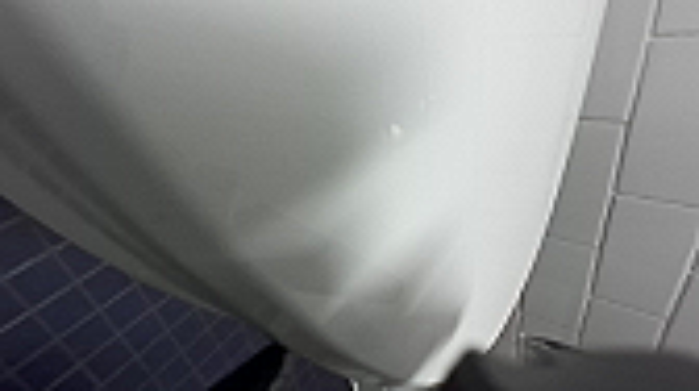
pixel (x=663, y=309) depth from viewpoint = 41.8 cm.
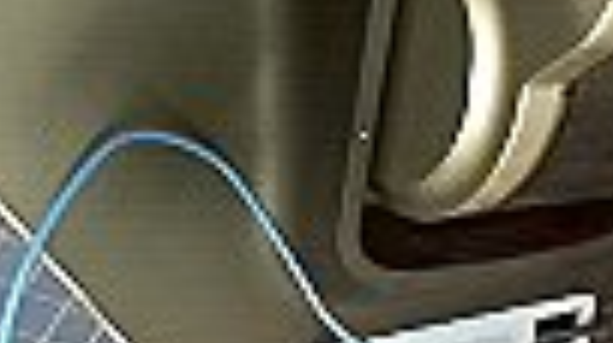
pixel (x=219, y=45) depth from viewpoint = 23.1 cm.
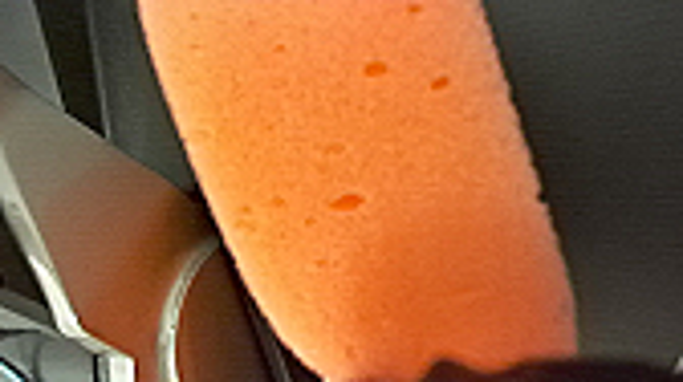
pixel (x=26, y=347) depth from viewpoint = 18.8 cm.
